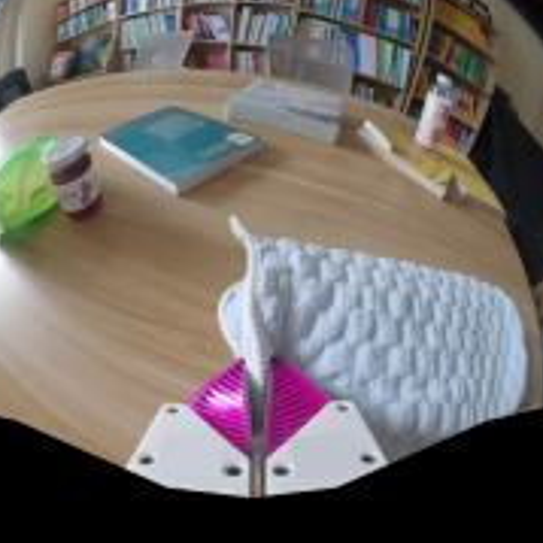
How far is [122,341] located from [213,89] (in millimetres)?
668

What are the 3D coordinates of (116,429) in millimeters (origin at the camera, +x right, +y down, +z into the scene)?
(-112, 122, 146)

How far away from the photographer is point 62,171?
0.19m

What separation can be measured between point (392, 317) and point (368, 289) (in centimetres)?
3.3

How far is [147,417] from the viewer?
15.9 cm

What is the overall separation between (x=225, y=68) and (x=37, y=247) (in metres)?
1.88

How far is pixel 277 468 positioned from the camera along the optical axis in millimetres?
68

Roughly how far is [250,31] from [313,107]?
148.5cm

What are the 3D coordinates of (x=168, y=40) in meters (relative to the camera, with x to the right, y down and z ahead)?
(-0.691, -1.614, 1.201)

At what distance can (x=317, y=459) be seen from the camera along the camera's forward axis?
0.07m

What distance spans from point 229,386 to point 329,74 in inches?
55.59

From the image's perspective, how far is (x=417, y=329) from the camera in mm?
203

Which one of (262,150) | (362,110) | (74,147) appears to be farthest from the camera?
(362,110)

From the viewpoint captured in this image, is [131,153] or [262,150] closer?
[131,153]

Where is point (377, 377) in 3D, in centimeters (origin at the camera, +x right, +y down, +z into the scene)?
(7.9, 7.8, 17.3)

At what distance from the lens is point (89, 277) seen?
21.6 cm

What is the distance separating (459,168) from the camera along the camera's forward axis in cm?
49.2

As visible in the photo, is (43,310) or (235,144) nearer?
(43,310)

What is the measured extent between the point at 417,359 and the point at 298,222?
19.3cm

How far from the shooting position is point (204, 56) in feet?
4.60

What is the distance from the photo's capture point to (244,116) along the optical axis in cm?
43.1

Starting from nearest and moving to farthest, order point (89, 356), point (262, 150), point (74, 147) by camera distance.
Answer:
1. point (89, 356)
2. point (74, 147)
3. point (262, 150)

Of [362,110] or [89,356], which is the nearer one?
[89,356]
